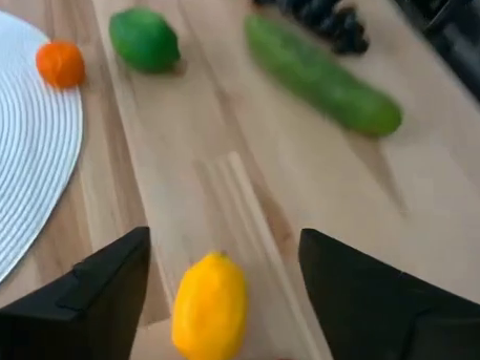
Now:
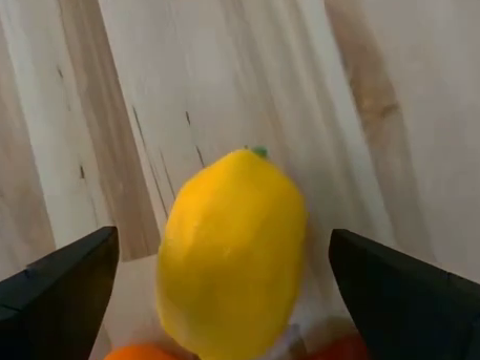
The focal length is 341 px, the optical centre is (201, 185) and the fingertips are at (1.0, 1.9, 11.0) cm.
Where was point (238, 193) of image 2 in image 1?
[214, 274]
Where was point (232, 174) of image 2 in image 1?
[210, 265]
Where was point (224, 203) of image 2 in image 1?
[207, 278]
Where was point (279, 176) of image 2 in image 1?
[233, 262]
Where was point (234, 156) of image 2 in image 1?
[211, 255]
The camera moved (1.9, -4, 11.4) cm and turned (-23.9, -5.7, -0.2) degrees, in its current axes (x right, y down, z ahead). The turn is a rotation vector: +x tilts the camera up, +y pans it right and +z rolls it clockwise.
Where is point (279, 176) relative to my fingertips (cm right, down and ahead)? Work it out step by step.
Match in image 1: (233, 262)
Lens distortion: small
Corrected for the turn = (233, 262) rotated by (23.9, 5.7, 0.2) degrees = (268, 118)
Shift in y = 118 − 176 = -58 px
Pixels from centre = 118 − 185 = -67 px
Depth = (focal length × move down − pixels from centre × move ahead) ÷ shift = (341 × (-4) − (-67) × 11.4) ÷ (-58) = (-1364 − (-763.8)) ÷ (-58) = -600.2 ÷ (-58) = 10.3 cm
Right of the camera = (x − centre x) × depth ÷ focal length = (279 − 201) × 10.3 ÷ 341 = 2.4 cm
Down from the camera = (y − centre y) × depth ÷ focal length = (176 − 185) × 10.3 ÷ 341 = -0.3 cm
From the fingertips = (right, down, depth) − fingertips = (2.4, -0.3, 10.3) − (1.0, 1.9, 11.0) = (1.4, -2.2, -0.7) cm
Would the fingertips close on that exact spot? no
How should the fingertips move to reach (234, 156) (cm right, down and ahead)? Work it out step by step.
Match in image 1: (211, 255)
Lens distortion: small
Corrected for the turn = (211, 255) rotated by (23.9, 5.7, 0.2) degrees = (246, 111)
Shift in y = 111 − 156 = -45 px
Pixels from centre = 111 − 185 = -74 px
Depth = (focal length × move down − pixels from centre × move ahead) ÷ shift = (341 × (-4) − (-74) × 11.4) ÷ (-45) = (-1364 − (-843.6)) ÷ (-45) = -520.4 ÷ (-45) = 11.6 cm
Right of the camera = (x − centre x) × depth ÷ focal length = (234 − 201) × 11.6 ÷ 341 = 1.1 cm
Down from the camera = (y − centre y) × depth ÷ focal length = (156 − 185) × 11.6 ÷ 341 = -1.0 cm
From the fingertips = (right, down, depth) − fingertips = (1.1, -1.0, 11.6) − (1.0, 1.9, 11.0) = (0.1, -2.9, 0.6) cm
Would the fingertips close on that exact spot? no
